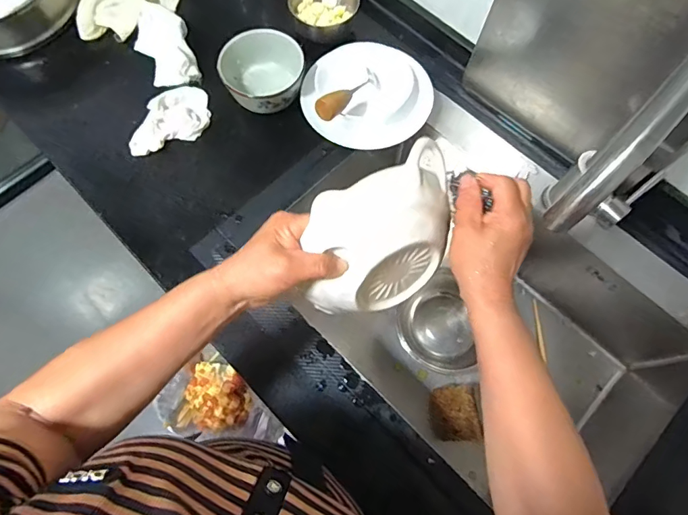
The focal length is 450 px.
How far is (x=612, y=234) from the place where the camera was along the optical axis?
2.069ft

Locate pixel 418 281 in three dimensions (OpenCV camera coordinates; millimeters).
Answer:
(70, 22, 420)

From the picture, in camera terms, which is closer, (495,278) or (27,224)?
(495,278)

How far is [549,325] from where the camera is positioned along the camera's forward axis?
30.19 inches

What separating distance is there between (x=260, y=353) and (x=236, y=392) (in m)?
0.117

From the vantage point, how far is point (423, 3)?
73.2 centimetres

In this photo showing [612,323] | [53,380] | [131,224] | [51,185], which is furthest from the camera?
[51,185]

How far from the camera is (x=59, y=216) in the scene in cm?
137.9

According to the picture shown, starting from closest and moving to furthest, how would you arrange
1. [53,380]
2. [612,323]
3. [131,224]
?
[53,380]
[131,224]
[612,323]

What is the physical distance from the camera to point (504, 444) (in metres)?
0.336

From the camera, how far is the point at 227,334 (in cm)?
58.0

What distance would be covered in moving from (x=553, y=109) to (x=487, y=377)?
45.9cm

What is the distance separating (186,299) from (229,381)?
0.331 meters

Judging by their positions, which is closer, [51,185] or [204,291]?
[204,291]

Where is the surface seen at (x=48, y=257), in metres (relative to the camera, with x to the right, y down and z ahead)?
(-0.912, 0.001, 1.385)

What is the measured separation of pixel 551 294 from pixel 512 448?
0.486m

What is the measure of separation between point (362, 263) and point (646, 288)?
46.5cm

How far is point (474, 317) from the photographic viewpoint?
364mm

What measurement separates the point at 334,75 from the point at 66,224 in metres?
1.115

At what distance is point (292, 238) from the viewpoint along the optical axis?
1.170 feet

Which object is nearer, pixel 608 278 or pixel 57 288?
pixel 608 278

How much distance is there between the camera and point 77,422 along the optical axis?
327 millimetres

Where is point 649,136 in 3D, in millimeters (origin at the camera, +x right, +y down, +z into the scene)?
(214, -85, 314)
